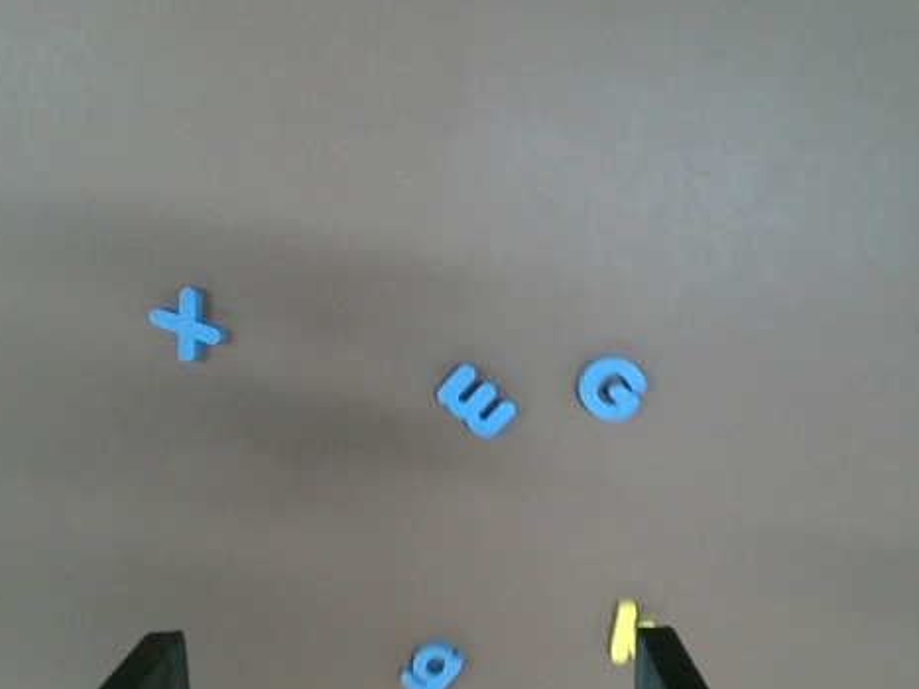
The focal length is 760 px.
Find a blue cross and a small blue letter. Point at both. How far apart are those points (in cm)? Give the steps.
Blue cross: pixel (185, 321), depth ≈ 38.4 cm
Small blue letter: pixel (612, 384), depth ≈ 37.6 cm
Gap across the image ≈ 21.6 cm
Depth gap = 38.4 − 37.6 = 0.8 cm
Straight-line distance = √(gap across the image² + depth gap²) = √(21.6² + 0.8²) = 21.6 cm
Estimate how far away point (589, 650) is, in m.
0.41
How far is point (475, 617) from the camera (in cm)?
41.0
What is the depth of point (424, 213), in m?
0.37
